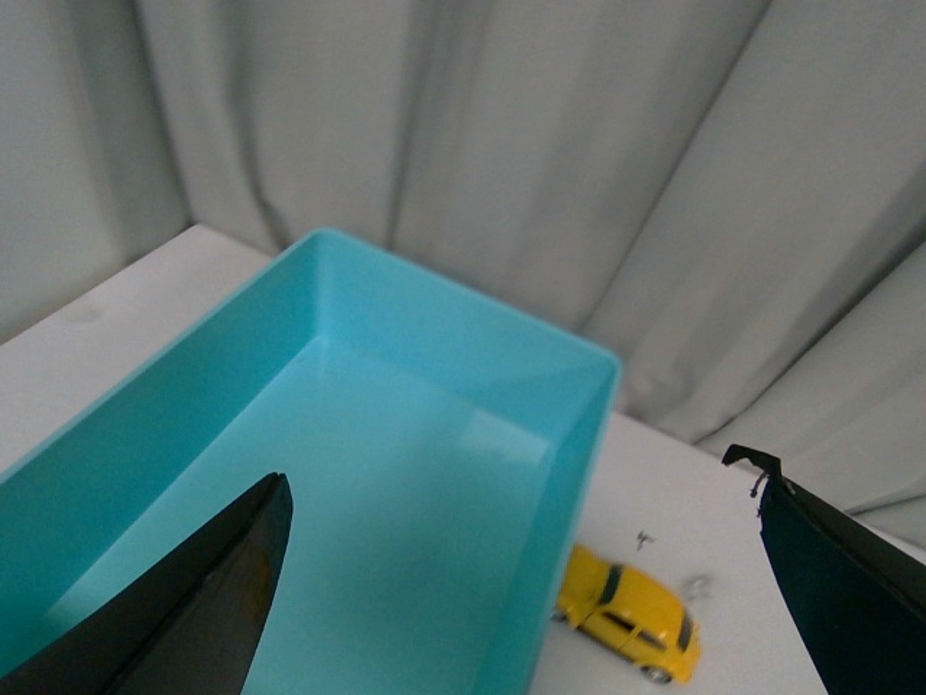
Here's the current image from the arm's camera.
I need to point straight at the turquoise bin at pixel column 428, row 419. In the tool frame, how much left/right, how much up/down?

3.4 centimeters left / 19.7 centimeters down

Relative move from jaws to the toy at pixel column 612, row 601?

8.0 centimeters right / 22.4 centimeters down / 14.3 centimeters forward

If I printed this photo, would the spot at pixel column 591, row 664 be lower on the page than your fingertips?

yes

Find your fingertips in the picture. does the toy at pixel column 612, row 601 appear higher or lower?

lower

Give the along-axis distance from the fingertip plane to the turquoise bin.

approx. 28.6 centimeters

